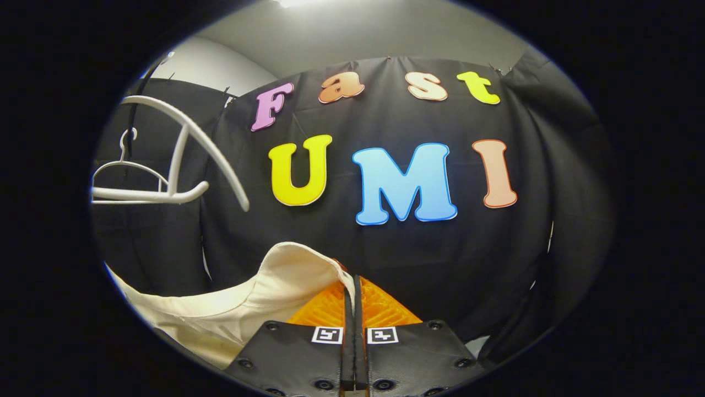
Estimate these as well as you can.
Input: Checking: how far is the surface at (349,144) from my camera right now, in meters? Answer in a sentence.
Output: Seen from the camera, the surface at (349,144) lies at a depth of 0.635 meters.
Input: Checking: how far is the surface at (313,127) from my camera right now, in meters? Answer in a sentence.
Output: Seen from the camera, the surface at (313,127) lies at a depth of 0.677 meters.
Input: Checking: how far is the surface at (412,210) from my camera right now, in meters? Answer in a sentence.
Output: Seen from the camera, the surface at (412,210) lies at a depth of 0.577 meters.
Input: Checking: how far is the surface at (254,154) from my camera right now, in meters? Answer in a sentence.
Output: Seen from the camera, the surface at (254,154) lies at a depth of 0.743 meters.
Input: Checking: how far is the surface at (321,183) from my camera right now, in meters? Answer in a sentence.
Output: Seen from the camera, the surface at (321,183) lies at a depth of 0.655 meters.
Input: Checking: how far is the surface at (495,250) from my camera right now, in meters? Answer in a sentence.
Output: Seen from the camera, the surface at (495,250) lies at a depth of 0.494 meters.
